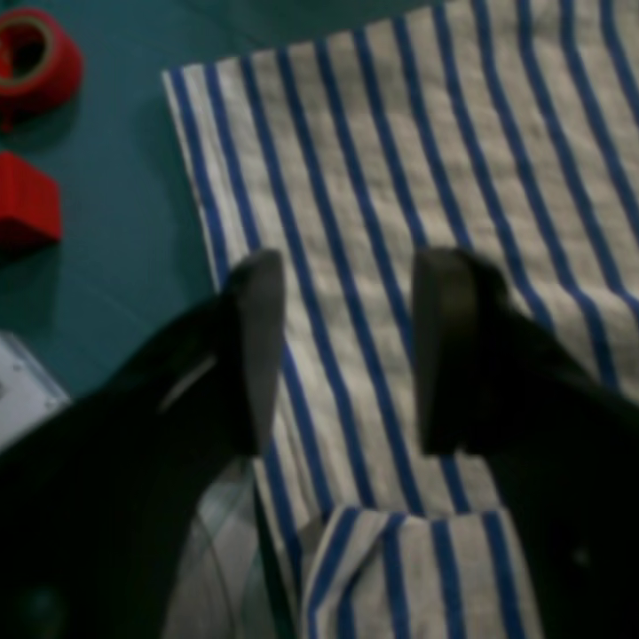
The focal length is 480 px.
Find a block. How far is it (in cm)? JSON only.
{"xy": [1, 196], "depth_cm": 20.1}
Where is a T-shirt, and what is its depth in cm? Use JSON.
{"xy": [585, 177], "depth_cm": 20.4}
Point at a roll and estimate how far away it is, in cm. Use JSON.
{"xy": [26, 59], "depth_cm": 24.8}
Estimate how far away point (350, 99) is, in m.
0.222
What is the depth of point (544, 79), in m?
0.214
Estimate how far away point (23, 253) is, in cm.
23.0
